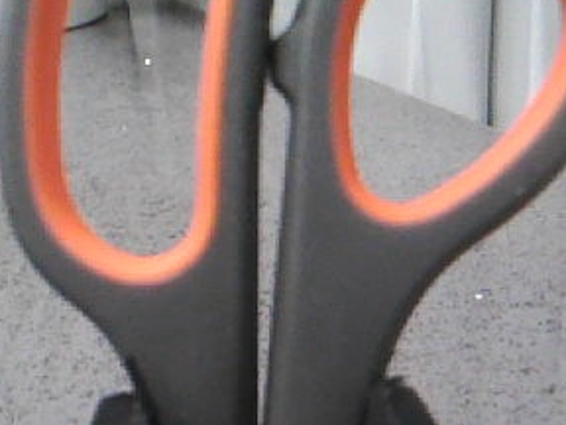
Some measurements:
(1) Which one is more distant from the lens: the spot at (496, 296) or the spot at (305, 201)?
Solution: The spot at (496, 296)
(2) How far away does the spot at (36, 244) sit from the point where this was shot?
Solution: Around 11.3 centimetres
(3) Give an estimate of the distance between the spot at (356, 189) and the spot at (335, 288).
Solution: Around 1.2 centimetres
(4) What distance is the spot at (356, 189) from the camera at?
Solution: Around 11.9 centimetres
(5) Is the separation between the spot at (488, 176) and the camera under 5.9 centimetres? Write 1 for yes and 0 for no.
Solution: 0
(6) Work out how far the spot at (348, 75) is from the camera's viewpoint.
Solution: Around 12.0 centimetres
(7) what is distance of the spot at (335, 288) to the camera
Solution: Around 11.9 centimetres
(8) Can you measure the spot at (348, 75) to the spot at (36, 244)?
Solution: Around 4.3 centimetres
